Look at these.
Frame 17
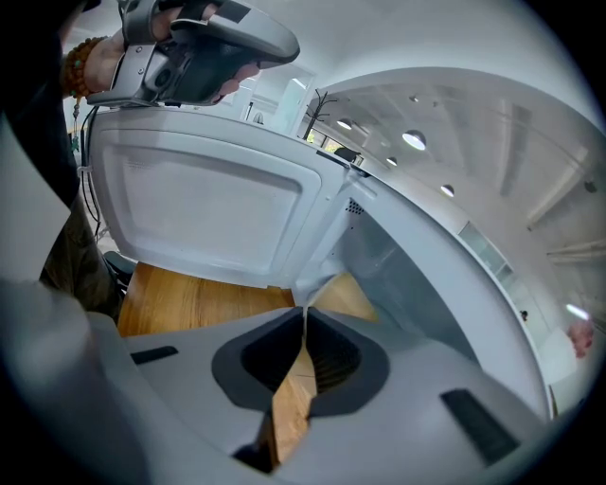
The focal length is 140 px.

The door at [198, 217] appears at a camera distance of 16.3 cm.
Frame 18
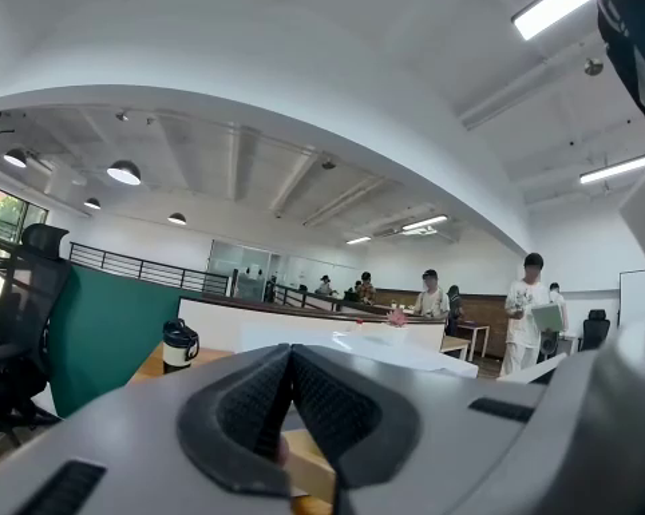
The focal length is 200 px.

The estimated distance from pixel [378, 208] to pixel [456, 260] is 224.0 cm.
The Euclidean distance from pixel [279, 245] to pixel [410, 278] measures 350.9 cm.
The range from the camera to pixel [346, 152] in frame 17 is 116.4 cm.
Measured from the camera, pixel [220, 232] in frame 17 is 18.5 cm away.
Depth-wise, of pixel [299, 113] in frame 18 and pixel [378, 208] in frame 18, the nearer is pixel [299, 113] in frame 18.
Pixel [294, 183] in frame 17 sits 15.4 cm from the camera.
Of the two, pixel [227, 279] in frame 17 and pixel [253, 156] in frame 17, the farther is pixel [227, 279] in frame 17.
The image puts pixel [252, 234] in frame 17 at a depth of 19.5 cm.
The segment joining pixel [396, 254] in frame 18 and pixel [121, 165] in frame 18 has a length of 615.7 cm.
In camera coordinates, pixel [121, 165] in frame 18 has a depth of 162.6 cm.
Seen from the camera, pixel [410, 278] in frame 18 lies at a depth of 518.6 cm.
